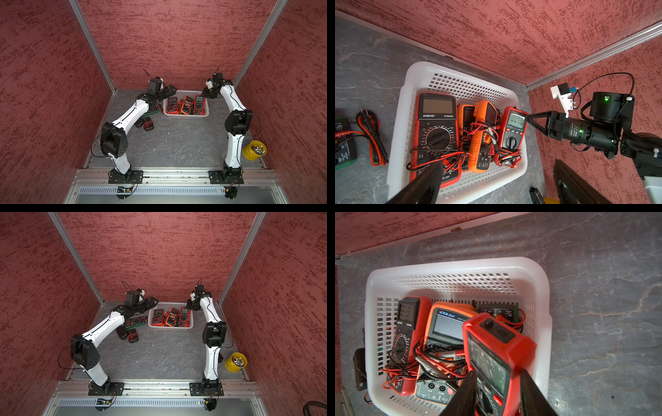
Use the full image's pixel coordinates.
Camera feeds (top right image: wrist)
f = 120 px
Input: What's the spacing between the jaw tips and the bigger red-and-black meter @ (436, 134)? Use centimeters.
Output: about 19.4 cm
